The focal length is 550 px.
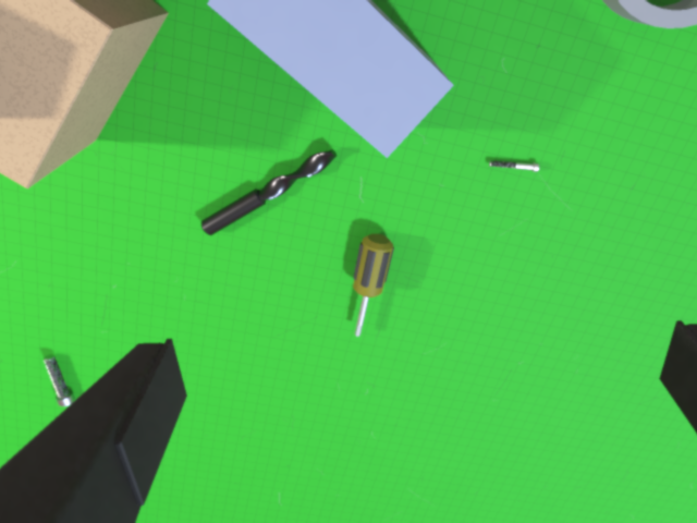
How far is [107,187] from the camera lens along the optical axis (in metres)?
0.366

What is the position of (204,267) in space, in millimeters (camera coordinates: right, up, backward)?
(-102, -4, -395)

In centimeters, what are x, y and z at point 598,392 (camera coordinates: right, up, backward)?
(21.0, -11.0, -45.1)

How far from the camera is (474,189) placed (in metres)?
0.364

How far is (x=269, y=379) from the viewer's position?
0.444 meters

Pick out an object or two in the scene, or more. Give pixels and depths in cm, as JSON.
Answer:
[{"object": "bolt", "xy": [515, 165], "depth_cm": 35.1}, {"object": "box", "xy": [36, 74], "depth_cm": 25.2}, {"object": "screwdriver", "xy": [371, 270], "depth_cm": 37.0}, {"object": "block", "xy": [346, 61], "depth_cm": 26.7}]

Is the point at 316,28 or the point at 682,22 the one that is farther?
the point at 682,22

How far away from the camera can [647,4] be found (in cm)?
28.7

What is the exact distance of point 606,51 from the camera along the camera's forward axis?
0.321 meters

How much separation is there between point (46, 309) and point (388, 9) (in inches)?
12.51

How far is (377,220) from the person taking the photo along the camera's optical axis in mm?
376

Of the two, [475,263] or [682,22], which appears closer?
[682,22]

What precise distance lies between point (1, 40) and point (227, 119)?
12.4cm

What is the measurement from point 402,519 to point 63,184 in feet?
1.358

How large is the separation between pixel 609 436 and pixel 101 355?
431 millimetres

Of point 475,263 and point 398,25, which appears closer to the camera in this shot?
point 398,25

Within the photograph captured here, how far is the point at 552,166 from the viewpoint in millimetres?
356

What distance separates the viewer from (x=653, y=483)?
50.5cm
